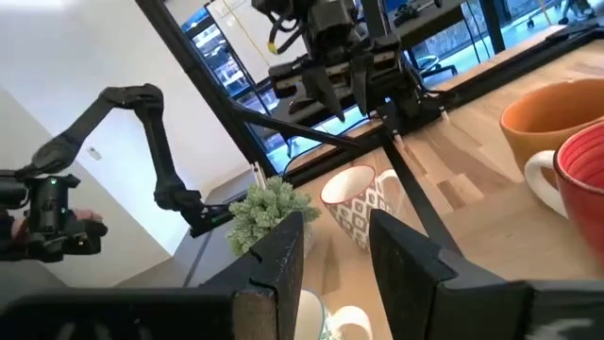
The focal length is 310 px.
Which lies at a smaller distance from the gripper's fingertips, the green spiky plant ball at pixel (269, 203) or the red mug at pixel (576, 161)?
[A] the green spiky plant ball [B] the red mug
[B] the red mug
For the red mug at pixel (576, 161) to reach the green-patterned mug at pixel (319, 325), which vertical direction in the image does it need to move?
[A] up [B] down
[B] down
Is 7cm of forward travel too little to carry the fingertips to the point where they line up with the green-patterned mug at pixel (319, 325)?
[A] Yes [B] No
[A] Yes
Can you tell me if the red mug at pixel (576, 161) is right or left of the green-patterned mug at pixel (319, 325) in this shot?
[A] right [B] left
[A] right
